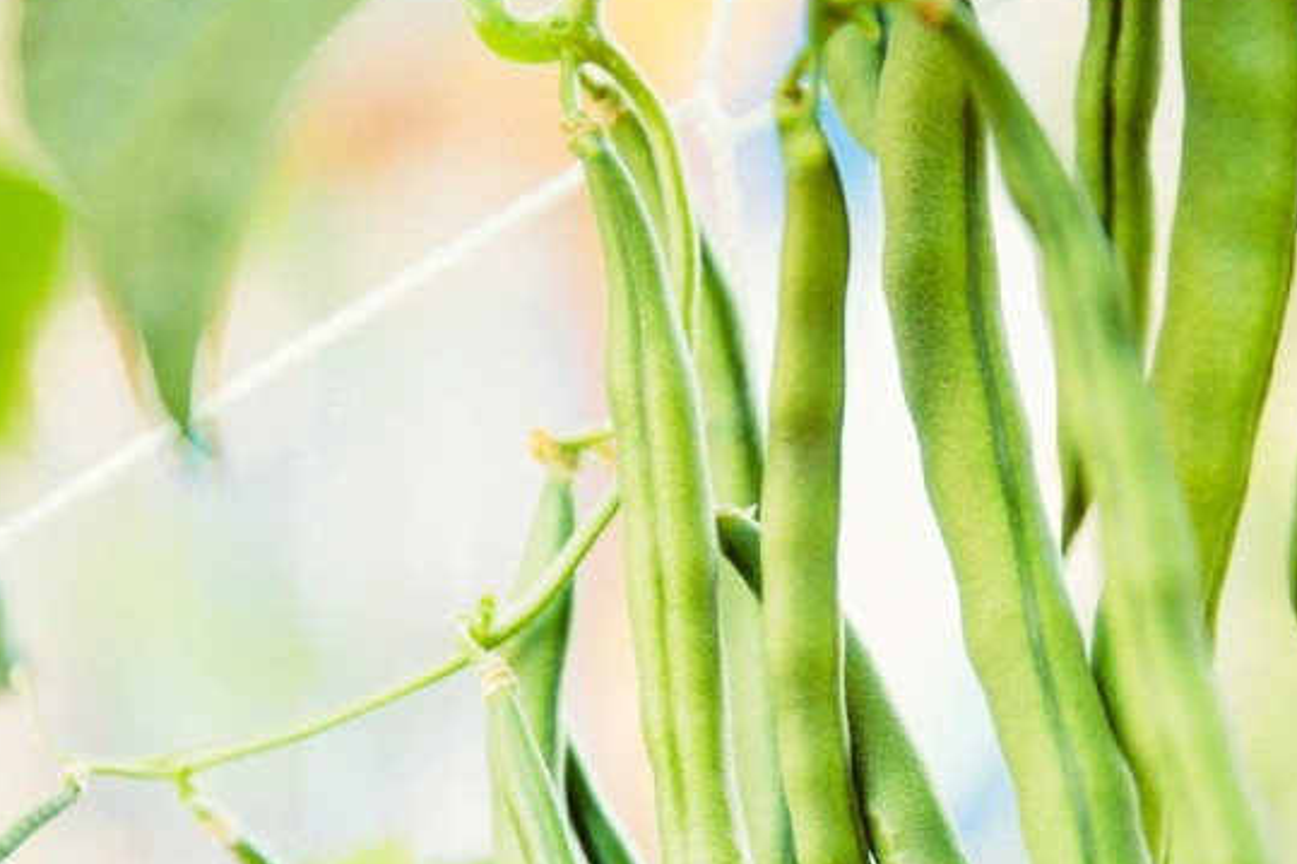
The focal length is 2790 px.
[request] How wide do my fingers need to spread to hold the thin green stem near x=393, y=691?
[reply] 0.2 cm
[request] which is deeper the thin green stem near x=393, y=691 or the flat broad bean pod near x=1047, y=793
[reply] The thin green stem
